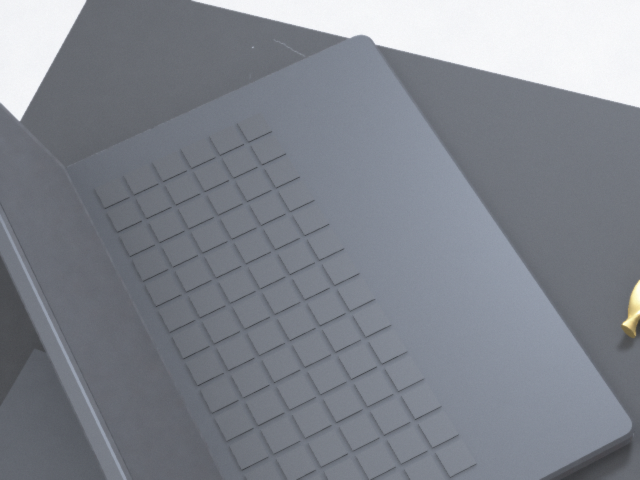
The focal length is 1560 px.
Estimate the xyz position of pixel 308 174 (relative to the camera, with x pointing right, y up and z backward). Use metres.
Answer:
(-0.007, 0.039, -0.927)

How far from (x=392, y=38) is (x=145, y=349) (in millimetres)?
1147

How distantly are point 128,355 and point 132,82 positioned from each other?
0.26 metres

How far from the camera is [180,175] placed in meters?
0.93

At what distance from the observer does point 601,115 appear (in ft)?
3.11

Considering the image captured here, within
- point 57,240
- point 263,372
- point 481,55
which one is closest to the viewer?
point 57,240

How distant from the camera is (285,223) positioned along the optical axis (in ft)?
2.98

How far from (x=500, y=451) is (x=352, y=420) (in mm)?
81

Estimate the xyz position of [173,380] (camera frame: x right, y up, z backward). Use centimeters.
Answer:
(-8.1, -7.8, -86.0)

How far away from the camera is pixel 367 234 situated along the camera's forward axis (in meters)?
0.90

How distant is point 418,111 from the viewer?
0.94m

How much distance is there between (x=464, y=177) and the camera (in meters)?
0.92

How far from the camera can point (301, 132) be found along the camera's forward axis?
94.3cm

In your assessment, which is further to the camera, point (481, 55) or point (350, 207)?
point (481, 55)

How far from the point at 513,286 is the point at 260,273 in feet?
0.47

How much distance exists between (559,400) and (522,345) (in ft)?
0.12

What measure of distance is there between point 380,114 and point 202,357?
7.51 inches

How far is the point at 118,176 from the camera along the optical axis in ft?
3.07

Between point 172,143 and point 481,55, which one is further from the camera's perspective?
point 481,55

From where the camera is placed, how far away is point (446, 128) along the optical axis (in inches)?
37.54

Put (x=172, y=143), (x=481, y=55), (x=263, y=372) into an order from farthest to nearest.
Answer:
(x=481, y=55) → (x=172, y=143) → (x=263, y=372)

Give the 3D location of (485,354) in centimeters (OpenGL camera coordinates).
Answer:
(9.1, -6.3, -85.6)

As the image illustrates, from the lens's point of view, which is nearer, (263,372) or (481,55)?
(263,372)
